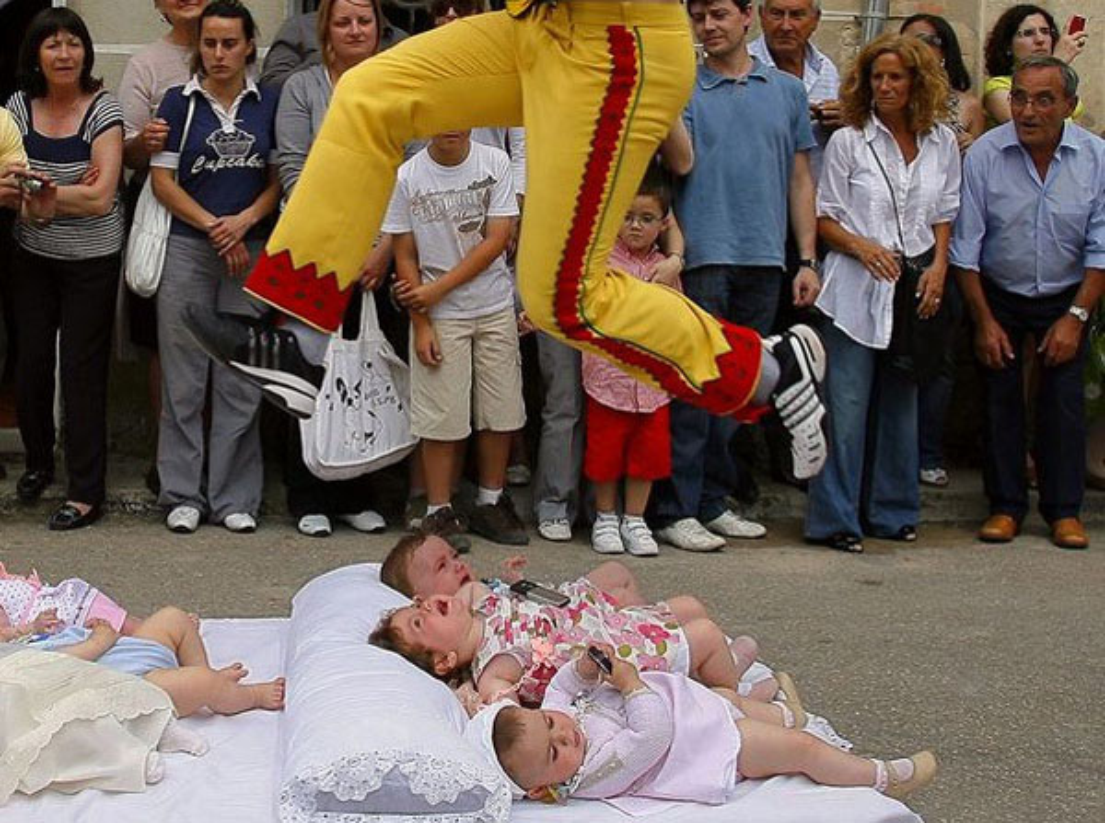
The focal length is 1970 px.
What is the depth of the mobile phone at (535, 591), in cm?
487.9
